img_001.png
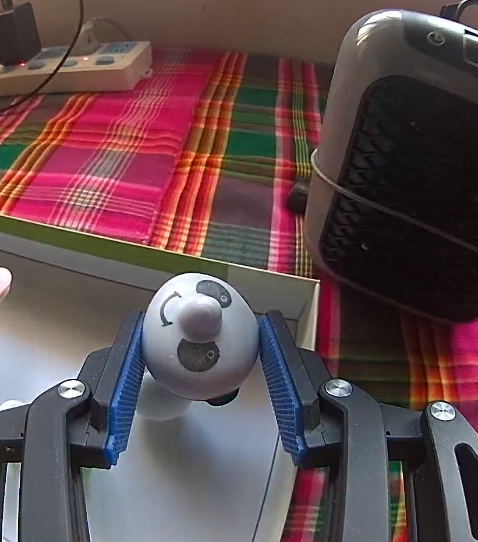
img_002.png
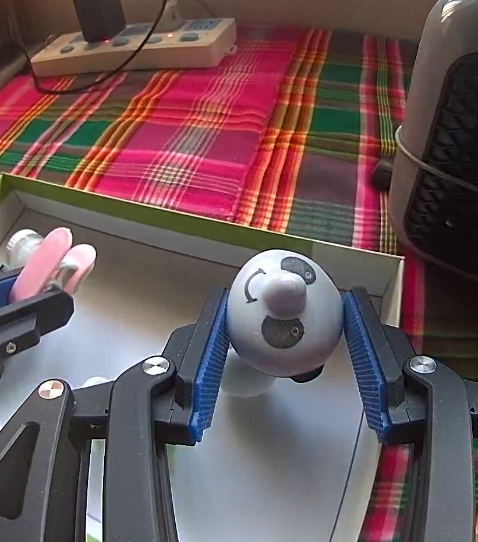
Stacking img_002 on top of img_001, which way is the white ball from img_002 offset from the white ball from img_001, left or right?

Right.

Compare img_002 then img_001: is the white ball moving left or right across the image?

Left.

